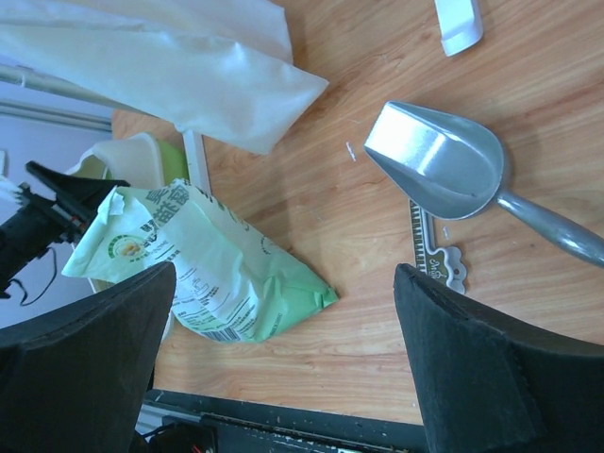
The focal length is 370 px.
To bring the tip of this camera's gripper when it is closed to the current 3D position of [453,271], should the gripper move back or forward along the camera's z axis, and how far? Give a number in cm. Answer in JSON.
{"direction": "forward", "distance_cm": 17.1}

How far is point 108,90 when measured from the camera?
31.5 centimetres

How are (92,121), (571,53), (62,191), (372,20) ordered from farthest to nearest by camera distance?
(92,121) > (62,191) > (372,20) > (571,53)

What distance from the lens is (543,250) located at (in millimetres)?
286

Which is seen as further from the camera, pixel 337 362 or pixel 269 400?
pixel 269 400

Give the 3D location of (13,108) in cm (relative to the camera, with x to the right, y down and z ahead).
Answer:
(-67.8, -27.6, 86.2)

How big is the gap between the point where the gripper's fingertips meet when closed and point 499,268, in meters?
0.239

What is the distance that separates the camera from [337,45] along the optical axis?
43.6 centimetres

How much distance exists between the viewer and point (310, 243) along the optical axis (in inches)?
18.28

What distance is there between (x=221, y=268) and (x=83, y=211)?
8.99 inches

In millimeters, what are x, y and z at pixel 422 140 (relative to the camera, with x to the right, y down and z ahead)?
(115, -79, 343)

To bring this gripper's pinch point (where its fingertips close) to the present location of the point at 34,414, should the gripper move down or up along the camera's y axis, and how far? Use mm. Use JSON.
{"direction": "down", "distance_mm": 17}

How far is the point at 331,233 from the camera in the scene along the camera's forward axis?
44.0 cm

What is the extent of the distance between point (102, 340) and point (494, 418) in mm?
93

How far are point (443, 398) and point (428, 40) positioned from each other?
35.2 centimetres

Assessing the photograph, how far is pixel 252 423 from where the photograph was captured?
0.558 meters

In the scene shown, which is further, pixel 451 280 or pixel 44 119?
pixel 44 119

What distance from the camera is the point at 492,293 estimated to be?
31.3 centimetres

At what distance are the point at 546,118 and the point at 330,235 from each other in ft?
0.792

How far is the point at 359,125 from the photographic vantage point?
1.354 ft

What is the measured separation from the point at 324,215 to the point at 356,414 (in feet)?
0.758

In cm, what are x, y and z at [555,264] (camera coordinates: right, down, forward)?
(19.8, 3.1, 28.1)

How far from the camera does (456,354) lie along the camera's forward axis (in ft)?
0.302

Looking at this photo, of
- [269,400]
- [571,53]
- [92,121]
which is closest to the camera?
[571,53]

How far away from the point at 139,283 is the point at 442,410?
0.098 m

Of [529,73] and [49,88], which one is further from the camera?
[49,88]

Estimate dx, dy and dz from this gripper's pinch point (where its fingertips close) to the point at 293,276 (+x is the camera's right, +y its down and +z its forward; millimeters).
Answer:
(-1, 43, 285)
